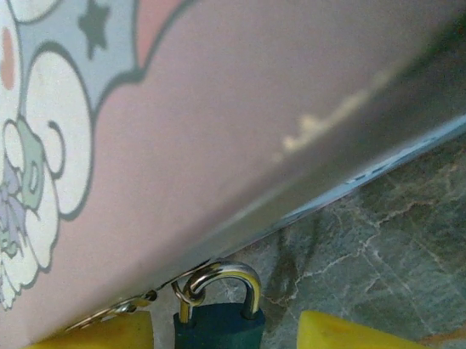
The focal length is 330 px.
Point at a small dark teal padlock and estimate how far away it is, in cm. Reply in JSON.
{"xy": [218, 346], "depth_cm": 9.5}
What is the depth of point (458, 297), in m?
0.079
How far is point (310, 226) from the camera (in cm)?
10.4
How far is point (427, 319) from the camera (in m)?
0.084
